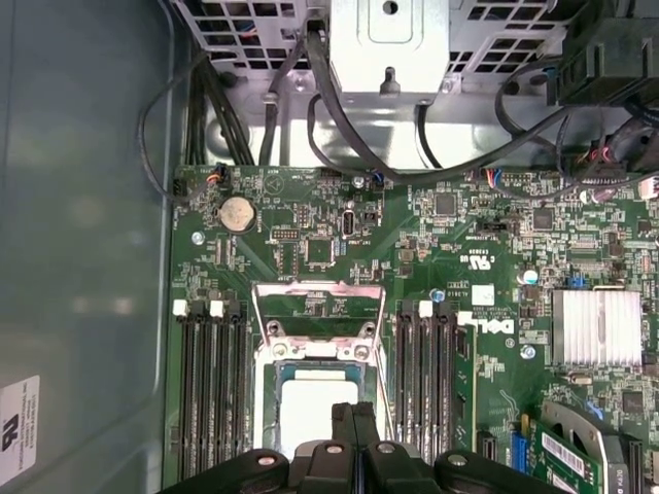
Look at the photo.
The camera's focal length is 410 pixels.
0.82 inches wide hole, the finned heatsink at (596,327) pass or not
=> Nope.
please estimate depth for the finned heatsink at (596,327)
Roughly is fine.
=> 23 centimeters.
